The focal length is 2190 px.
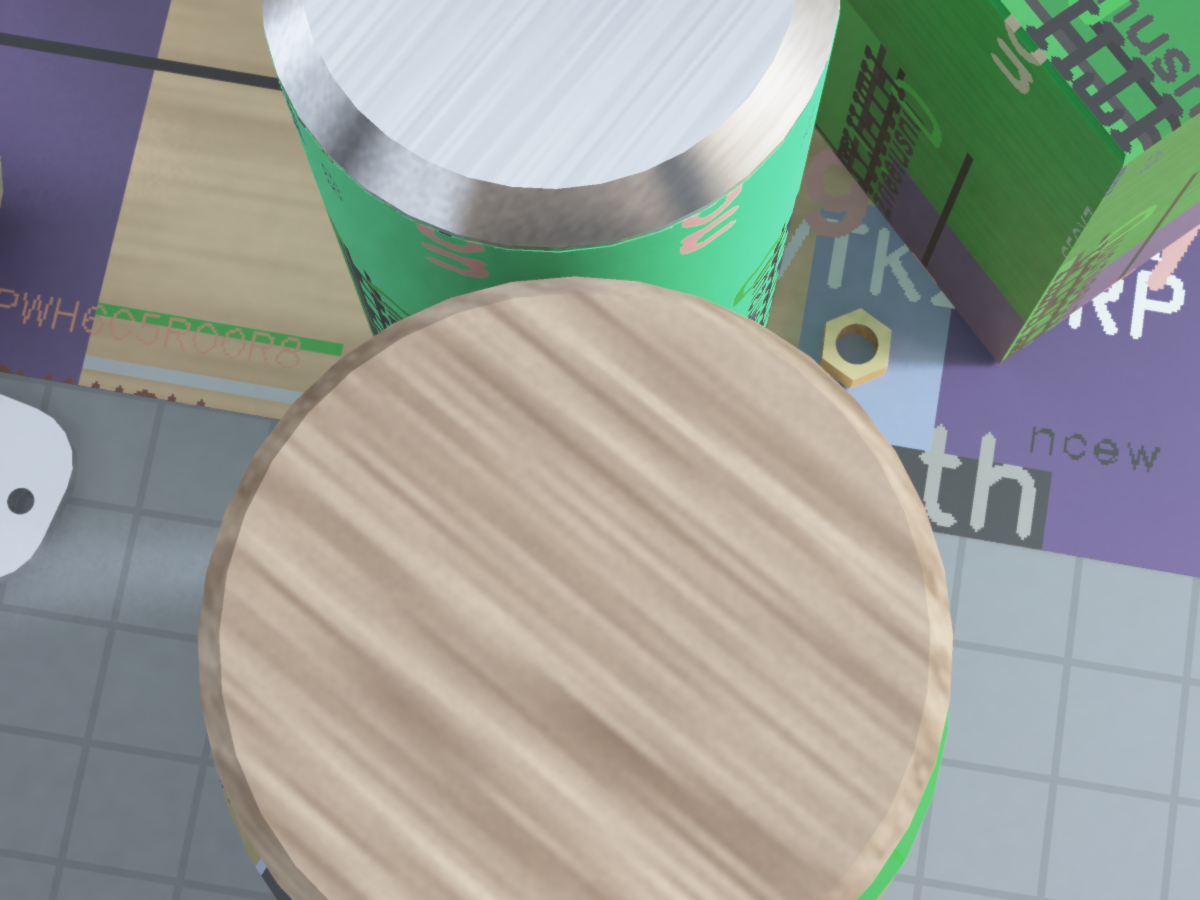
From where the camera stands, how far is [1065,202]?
0.266 m

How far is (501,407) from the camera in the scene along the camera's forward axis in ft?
0.558

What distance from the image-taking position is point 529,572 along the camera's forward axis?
167mm

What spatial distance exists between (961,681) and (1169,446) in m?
0.047

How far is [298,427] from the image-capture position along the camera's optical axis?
0.557 ft

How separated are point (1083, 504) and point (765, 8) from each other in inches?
5.74

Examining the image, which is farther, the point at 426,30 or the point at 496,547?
the point at 426,30

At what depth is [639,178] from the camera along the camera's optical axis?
0.626ft

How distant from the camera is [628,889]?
161 millimetres

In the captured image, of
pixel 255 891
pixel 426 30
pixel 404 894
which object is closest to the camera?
pixel 404 894

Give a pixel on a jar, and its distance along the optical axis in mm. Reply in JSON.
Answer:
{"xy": [576, 615], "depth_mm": 166}

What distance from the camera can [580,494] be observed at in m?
0.168

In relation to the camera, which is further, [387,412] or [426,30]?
[426,30]

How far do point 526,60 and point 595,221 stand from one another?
16 millimetres

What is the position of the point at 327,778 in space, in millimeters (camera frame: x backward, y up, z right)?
(-163, -25, -20)

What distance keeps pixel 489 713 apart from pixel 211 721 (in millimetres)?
21

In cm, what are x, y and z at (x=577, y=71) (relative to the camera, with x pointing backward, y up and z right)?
(-19.3, 3.3, -0.2)

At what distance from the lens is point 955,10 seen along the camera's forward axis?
261mm
